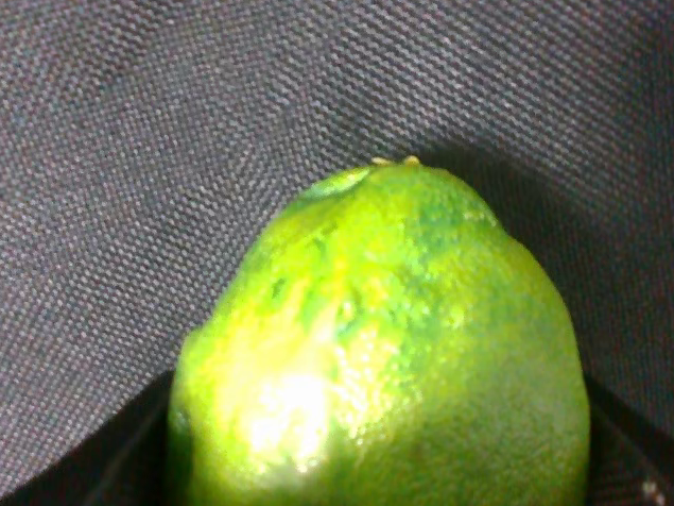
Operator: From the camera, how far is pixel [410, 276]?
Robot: It's roughly 3.1 inches from the lens.
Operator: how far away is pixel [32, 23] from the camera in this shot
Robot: Its depth is about 5.0 inches.
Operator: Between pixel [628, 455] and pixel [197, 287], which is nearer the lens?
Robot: The closer one is pixel [628, 455].
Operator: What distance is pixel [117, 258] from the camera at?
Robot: Roughly 5.6 inches from the viewpoint.
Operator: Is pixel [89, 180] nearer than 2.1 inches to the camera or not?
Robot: no
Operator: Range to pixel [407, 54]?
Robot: The depth is 5.0 inches.
